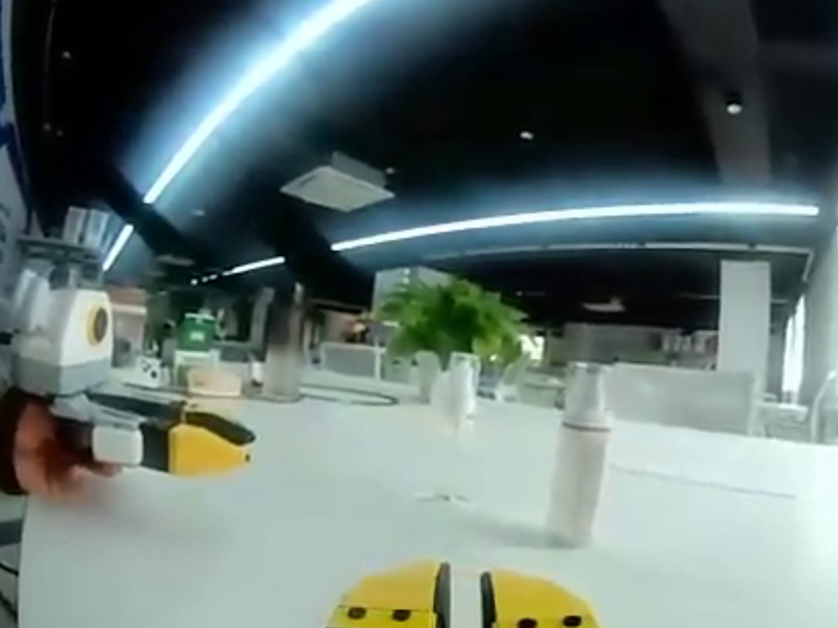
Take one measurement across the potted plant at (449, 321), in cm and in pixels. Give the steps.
Real size: about 19.7 cm
Opposite edges: (449, 276), (449, 360)
Size in pixels = 360 - 276 = 84 px
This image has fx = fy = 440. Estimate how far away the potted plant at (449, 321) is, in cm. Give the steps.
Distance = focal length * real size / size in pixels = 440 * 19.7 / 84 = 103.2 cm
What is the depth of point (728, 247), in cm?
432.7
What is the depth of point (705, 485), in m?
0.454
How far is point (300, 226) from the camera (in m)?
4.912
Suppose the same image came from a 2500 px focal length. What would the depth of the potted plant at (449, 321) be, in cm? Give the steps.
Distance = focal length * real size / size in pixels = 2500 * 19.7 / 84 = 586.3 cm
